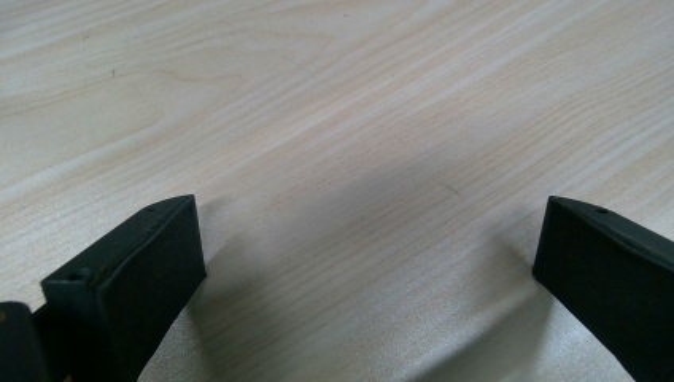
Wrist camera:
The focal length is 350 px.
(1) Report the depth value at point column 484, row 179. Round it. Don't use digits.
Solution: thirteen centimetres
(2) In terms of distance to the camera, which is greater: point column 105, row 121 or point column 258, row 352?
Solution: point column 105, row 121
(3) Along the camera's depth axis, how much farther is point column 452, row 46 than point column 167, row 175? Round it. Don't use digits.
Solution: four centimetres
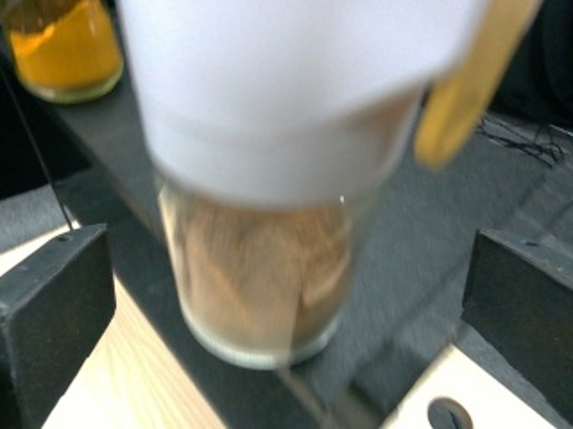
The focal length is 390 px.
(4) Report the depth value at point column 97, row 356. Round it. Don't use digits.
Solution: forty-seven centimetres
(5) In terms of distance to the camera, which is greater: point column 133, row 399 or point column 9, row 206?
Solution: point column 9, row 206
(6) Along the camera's depth axis, how much farther is point column 6, row 224 than point column 117, row 360? Round it. Don't use digits.
Solution: seventy centimetres
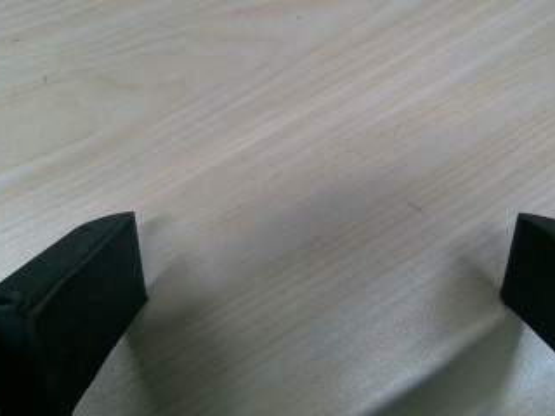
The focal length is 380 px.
(7) Report the depth value at point column 314, row 293. Round it. Don't use digits.
Solution: eleven centimetres
(8) In terms of distance to the camera, which is greater: point column 469, row 94 or point column 278, row 283?
Solution: point column 469, row 94
